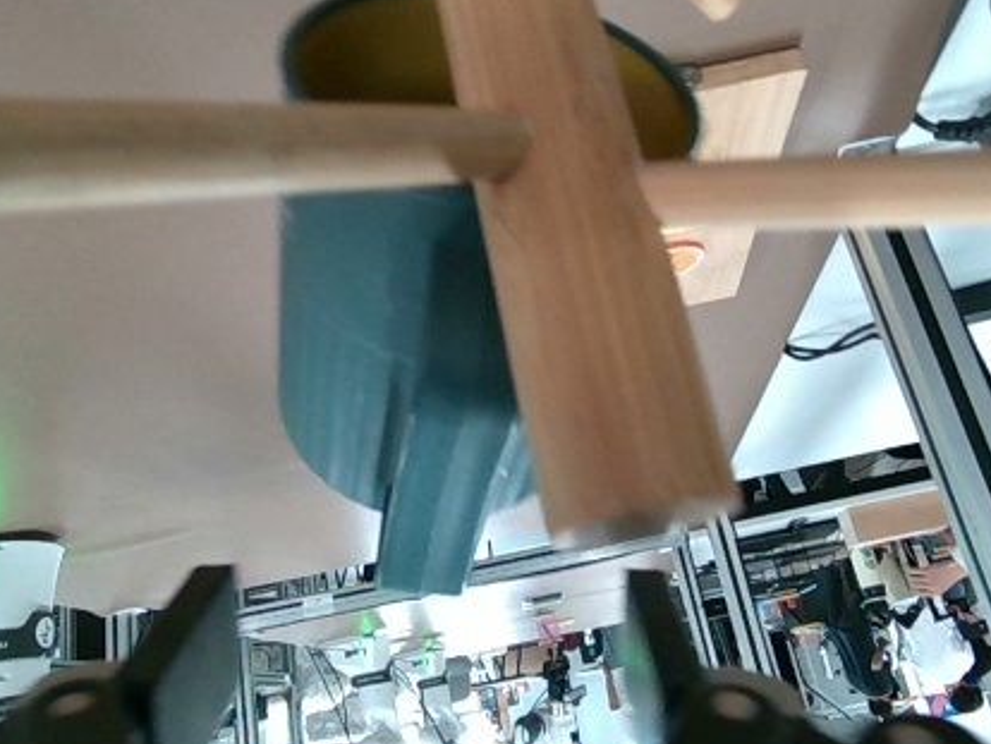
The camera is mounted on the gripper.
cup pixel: 396,340
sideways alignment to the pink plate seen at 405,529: Not in the image
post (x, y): 530,163
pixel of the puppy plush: Puppy plush not visible
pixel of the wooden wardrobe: Not in view
